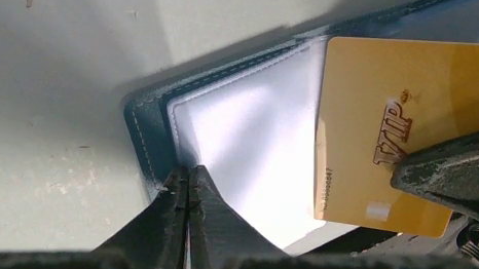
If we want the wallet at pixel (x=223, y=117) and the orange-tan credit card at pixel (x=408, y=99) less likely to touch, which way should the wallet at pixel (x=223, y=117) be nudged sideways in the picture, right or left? left
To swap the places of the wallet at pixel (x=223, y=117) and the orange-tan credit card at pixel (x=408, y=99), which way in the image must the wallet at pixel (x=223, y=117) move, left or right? right
